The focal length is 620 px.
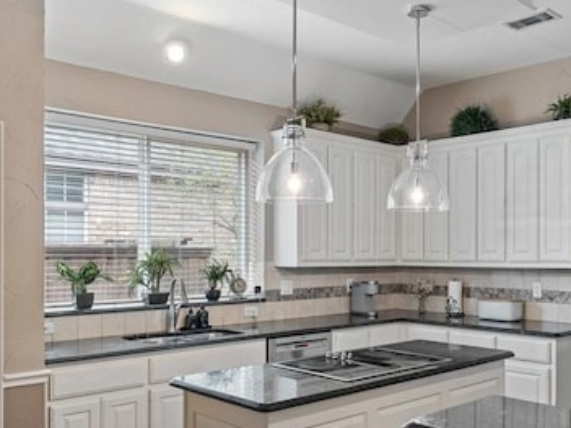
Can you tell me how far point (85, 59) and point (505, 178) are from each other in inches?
123

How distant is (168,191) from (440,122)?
2.53m

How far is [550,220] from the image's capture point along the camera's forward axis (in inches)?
175

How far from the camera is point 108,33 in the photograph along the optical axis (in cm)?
417

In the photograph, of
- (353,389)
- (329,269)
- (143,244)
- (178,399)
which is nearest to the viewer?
(353,389)

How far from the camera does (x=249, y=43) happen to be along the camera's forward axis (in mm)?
4649

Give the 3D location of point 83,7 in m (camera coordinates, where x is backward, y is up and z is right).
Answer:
(-3.96, 1.21, -1.17)

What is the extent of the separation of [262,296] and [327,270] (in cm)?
72

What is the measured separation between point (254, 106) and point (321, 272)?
4.97ft

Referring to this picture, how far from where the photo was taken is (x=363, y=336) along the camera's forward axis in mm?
4868

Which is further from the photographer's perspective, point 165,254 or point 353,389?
point 165,254

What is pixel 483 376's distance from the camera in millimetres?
3175

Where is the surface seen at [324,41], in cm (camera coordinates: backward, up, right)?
(-462, 125, 30)

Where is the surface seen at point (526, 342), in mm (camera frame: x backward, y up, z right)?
(-4145, -903, 1692)

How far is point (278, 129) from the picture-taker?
17.2 feet

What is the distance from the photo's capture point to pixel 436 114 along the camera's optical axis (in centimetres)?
570

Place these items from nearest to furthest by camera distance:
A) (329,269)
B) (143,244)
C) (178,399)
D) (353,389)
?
(353,389)
(178,399)
(143,244)
(329,269)

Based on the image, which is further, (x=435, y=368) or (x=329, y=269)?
(x=329, y=269)

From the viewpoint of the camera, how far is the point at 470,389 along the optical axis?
10.1 feet

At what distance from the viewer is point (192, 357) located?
154 inches

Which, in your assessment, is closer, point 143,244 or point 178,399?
point 178,399

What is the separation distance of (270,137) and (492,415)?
13.2 ft

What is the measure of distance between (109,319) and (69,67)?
165 cm
